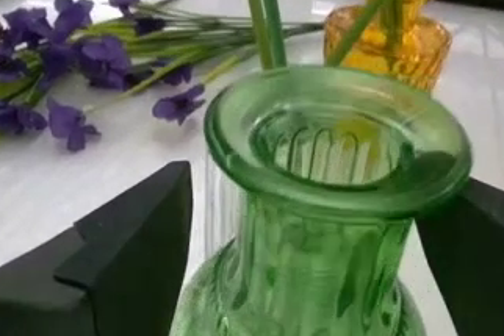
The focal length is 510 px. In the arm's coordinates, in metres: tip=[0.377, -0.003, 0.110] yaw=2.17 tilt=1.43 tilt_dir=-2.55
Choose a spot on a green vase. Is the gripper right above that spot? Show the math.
Green vase: at (323, 227)
Spot straight below the gripper: (303, 192)
Error right in the picture: about 0.000 m
Error up in the picture: about -0.024 m
Picture right, in the arm's axes = (cos(yaw), sin(yaw)) = (cos(2.17), sin(2.17)) = (-0.564, 0.826)
Picture up, in the arm's axes = (-sin(yaw), cos(yaw)) = (-0.826, -0.564)
Move = error right * picture right + error up * picture up = 0.000 * (-0.564, 0.826) + (-0.024) * (-0.826, -0.564) = (0.020, 0.014) m
New position = tip + move = (0.377, -0.003) + (0.020, 0.014) = (0.397, 0.011) m
Distance to move = sqrt(0.020^2 + 0.014^2) = 0.024 m
Lined up (within 0.02 m)? 0.024 >= 0.02, so no
